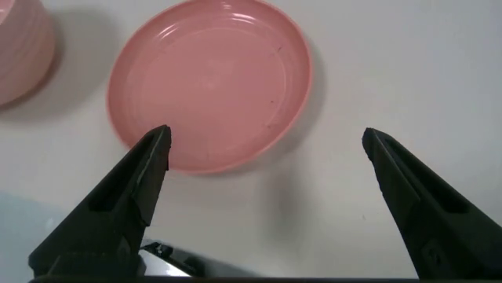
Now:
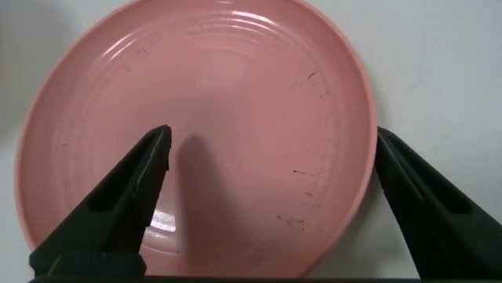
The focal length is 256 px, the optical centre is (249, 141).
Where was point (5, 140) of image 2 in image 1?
[82, 102]
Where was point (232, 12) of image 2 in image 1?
[230, 14]
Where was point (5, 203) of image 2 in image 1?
[90, 139]
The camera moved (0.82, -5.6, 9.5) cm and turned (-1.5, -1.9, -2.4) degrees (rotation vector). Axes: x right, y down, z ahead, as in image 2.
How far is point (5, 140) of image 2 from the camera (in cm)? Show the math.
Same point in image 1: (82, 102)
Lens distortion: small
With the camera's turn undone = (82, 102) rotated by (1.5, 1.9, 2.4) degrees = (95, 89)
Parallax in x = 95 − 5 = 90 px
Pixels from centre = 95 − 249 = -154 px
Depth = (focal length × move right − pixels from centre × move ahead) / parallax = (256 × 0.82 − (-154) × 9.5) / 90 = (209.92 − (-1463)) / 90 = 1672.92 / 90 = 18.6 cm
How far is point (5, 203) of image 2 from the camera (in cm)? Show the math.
Same point in image 1: (90, 139)
Lens distortion: small
With the camera's turn undone = (90, 139) rotated by (1.5, 1.9, 2.4) degrees = (102, 126)
Parallax in x = 102 − 5 = 97 px
Pixels from centre = 102 − 249 = -147 px
Depth = (focal length × move right − pixels from centre × move ahead) / parallax = (256 × 0.82 − (-147) × 9.5) / 97 = (209.92 − (-1396.5)) / 97 = 1606.42 / 97 = 16.6 cm
